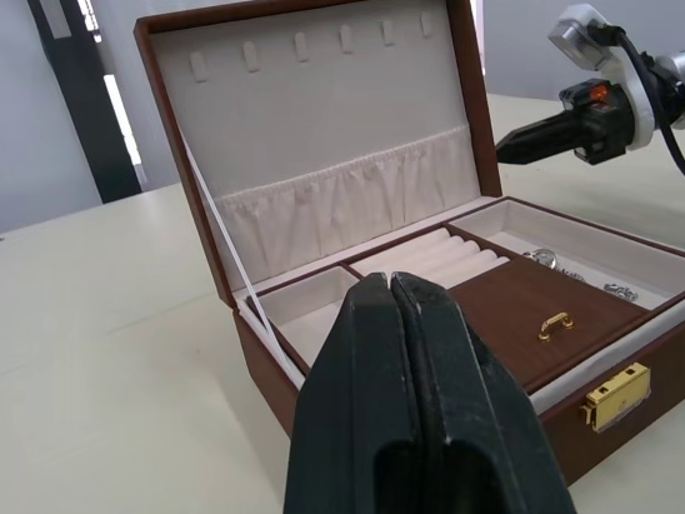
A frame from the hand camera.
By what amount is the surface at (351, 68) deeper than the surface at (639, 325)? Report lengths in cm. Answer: 10.0 centimeters.
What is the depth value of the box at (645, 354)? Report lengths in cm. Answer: 21.7 centimeters.
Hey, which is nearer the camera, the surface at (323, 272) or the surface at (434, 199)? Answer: The surface at (323, 272).
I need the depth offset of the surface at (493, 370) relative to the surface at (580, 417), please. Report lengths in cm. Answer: -13.5 centimeters.
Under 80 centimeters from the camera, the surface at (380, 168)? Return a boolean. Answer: True
